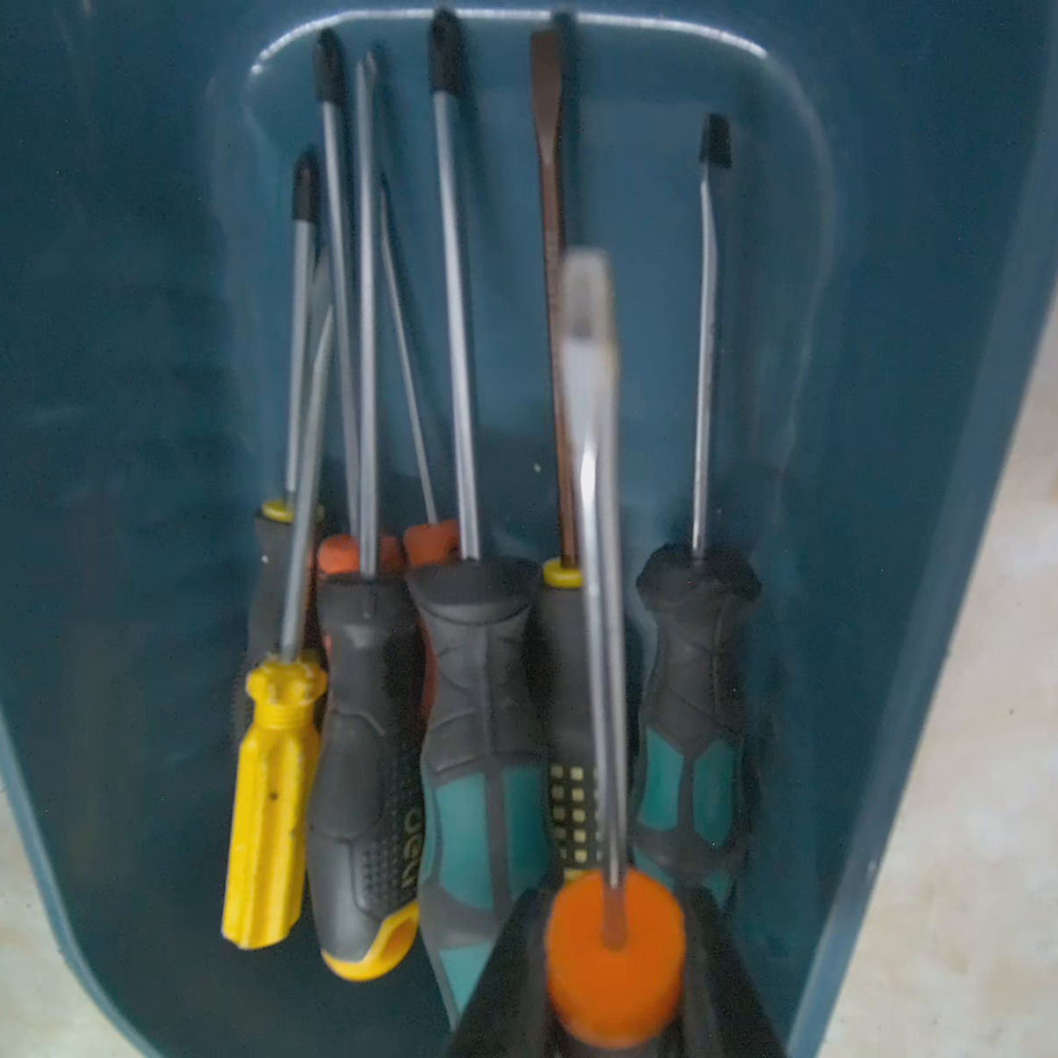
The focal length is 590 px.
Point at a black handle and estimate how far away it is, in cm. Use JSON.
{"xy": [364, 799], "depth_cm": 13.2}
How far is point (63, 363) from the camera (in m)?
0.104
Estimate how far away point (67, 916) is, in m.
0.131
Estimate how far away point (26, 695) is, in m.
0.110
